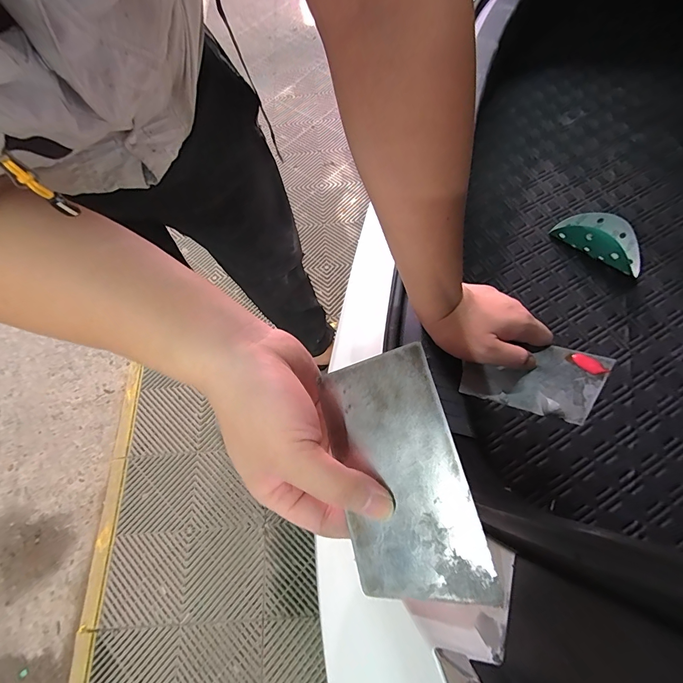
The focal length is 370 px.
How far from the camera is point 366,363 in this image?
8.99 inches

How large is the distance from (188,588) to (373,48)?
1122 millimetres

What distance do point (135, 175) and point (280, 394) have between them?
1.175 feet

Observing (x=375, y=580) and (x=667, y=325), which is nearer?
(x=375, y=580)

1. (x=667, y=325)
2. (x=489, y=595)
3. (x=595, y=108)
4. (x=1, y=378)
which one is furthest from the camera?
(x=1, y=378)

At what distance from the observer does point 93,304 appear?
0.235 meters

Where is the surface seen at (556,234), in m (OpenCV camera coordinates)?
(0.352, -0.175, 0.599)

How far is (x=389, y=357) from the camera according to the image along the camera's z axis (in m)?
0.223

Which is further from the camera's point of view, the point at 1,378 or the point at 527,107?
the point at 1,378

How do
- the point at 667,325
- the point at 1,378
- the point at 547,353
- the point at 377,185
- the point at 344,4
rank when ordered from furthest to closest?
the point at 1,378, the point at 667,325, the point at 547,353, the point at 377,185, the point at 344,4

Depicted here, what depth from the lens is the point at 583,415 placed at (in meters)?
0.339

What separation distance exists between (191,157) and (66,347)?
3.342 feet

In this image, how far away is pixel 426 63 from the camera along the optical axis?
0.208 m

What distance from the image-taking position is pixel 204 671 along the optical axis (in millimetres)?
839

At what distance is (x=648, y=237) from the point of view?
59.1cm

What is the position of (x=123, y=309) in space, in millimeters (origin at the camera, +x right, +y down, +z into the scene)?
(-136, -20, 228)

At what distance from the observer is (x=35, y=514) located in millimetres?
1019

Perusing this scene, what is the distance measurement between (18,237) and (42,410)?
46.48 inches

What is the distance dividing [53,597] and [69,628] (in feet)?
0.297

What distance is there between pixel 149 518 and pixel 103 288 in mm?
977

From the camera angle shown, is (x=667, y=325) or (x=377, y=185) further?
(x=667, y=325)

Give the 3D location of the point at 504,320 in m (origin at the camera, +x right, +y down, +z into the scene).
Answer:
(0.154, -0.020, 0.347)

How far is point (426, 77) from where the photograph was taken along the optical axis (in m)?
0.214
